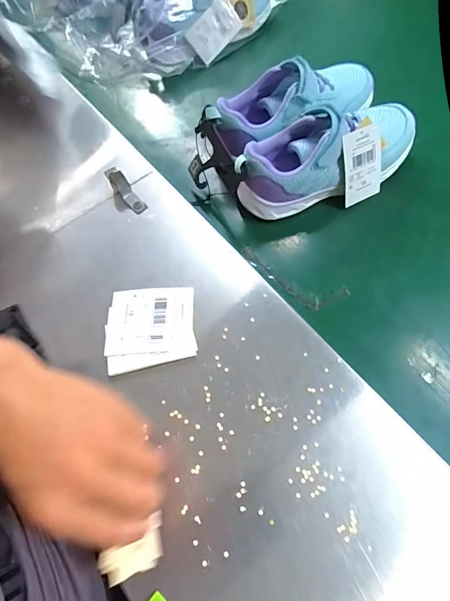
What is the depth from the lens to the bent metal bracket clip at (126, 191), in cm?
41.9
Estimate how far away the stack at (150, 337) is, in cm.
34.9
